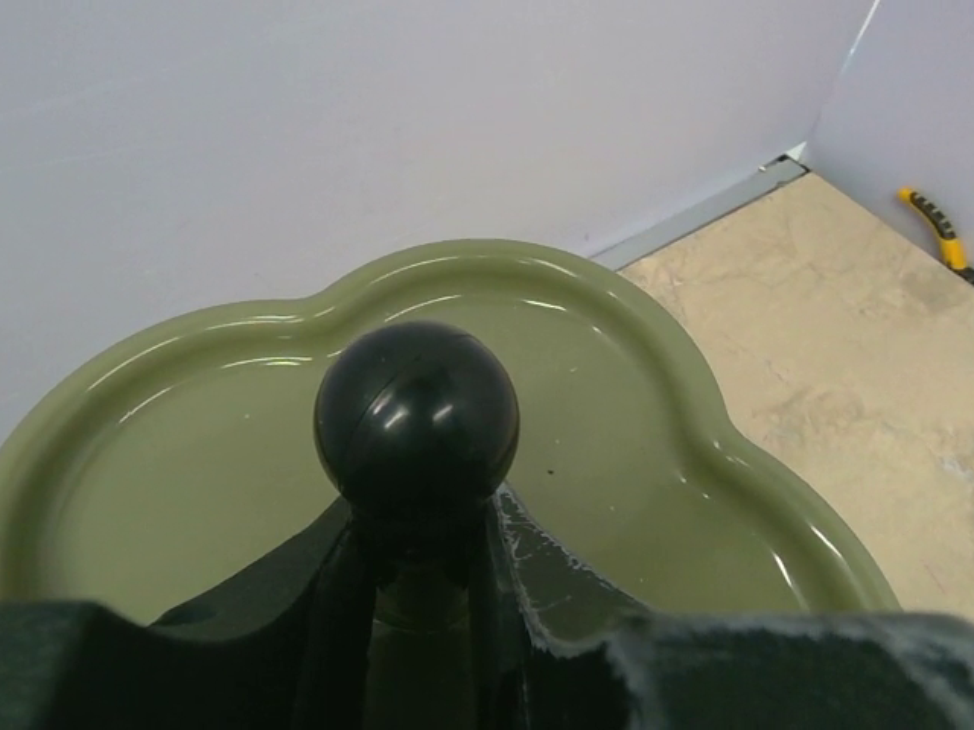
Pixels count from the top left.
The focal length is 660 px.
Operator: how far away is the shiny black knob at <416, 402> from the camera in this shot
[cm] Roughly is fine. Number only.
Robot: 9
